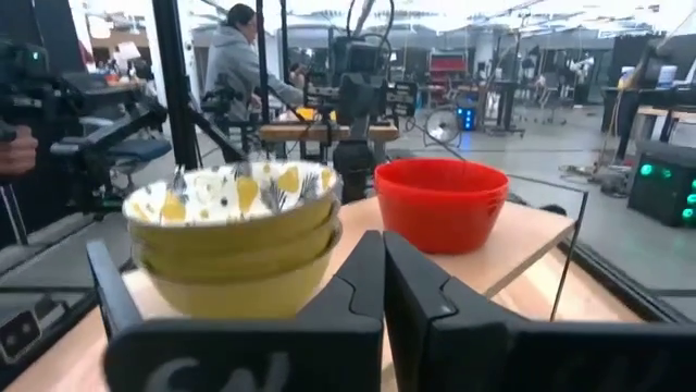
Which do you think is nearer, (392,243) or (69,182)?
(392,243)

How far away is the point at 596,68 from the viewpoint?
3.863 m

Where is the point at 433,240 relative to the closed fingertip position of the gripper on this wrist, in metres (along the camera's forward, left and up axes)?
(0.185, -0.060, -0.018)

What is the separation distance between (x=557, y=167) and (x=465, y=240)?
370.8cm

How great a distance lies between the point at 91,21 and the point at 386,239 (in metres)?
3.949

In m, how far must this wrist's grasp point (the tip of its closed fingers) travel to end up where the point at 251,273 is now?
0.087

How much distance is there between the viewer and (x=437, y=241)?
29.4cm

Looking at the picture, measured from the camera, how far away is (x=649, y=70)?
3.014 metres

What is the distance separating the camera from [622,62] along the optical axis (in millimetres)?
3534

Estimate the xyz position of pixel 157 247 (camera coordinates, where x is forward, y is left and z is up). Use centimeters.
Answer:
(17.0, 9.2, -2.5)

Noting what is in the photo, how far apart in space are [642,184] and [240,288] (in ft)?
11.442

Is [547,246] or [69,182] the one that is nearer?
[547,246]

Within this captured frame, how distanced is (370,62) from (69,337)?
53.5 cm

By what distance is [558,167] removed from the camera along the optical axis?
11.272 feet

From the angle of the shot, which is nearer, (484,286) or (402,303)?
(402,303)

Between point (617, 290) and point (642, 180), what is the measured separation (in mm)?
2993

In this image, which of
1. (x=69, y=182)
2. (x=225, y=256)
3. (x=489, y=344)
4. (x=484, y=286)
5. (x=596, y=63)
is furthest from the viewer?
(x=596, y=63)

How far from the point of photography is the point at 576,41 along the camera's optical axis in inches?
151.41

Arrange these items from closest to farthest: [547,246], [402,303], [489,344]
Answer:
[489,344], [402,303], [547,246]

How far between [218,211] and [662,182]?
3.353 m

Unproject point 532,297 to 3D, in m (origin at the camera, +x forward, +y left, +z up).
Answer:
(0.479, -0.250, -0.138)

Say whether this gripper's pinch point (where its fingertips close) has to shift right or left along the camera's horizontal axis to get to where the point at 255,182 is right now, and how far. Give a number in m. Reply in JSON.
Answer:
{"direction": "left", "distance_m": 0.078}

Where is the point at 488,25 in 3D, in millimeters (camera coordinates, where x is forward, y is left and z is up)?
(3910, -1559, 1893)

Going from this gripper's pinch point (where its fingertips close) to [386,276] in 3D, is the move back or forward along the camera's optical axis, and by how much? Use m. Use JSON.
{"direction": "back", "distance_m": 0.022}

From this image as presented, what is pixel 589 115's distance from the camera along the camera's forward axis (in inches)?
154.92

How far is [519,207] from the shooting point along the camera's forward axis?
1.317 ft

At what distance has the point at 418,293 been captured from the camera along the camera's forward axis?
0.225ft
